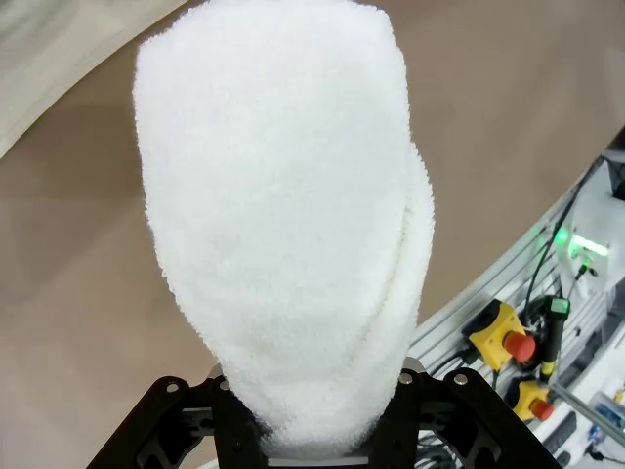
<question>How much further away from here is the spot at (x=498, y=359) than the spot at (x=57, y=111)? A rough figure will do.</question>
<answer>279 mm</answer>
<question>distance from camera to the spot at (x=592, y=264)? A rough figure will do.</question>
<answer>495 mm</answer>
<question>Range to the spot at (x=128, y=148)? A rough figure will do.</question>
<answer>207 mm</answer>
